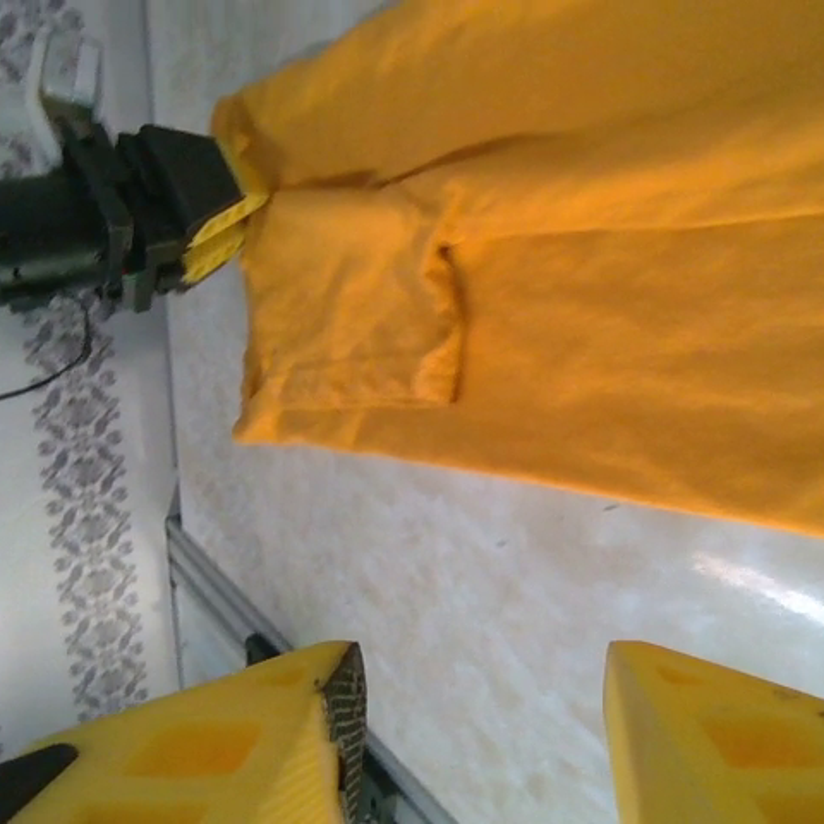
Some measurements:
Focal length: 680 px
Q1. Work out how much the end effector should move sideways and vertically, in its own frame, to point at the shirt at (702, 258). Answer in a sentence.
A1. To line the gripper up with the shirt at (702, 258) in its own frame, it should move 0.068 metres right and 0.027 metres up.

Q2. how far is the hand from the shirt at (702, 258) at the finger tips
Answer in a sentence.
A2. Distance from the claw tips to the shirt at (702, 258) is estimated at 0.156 metres.

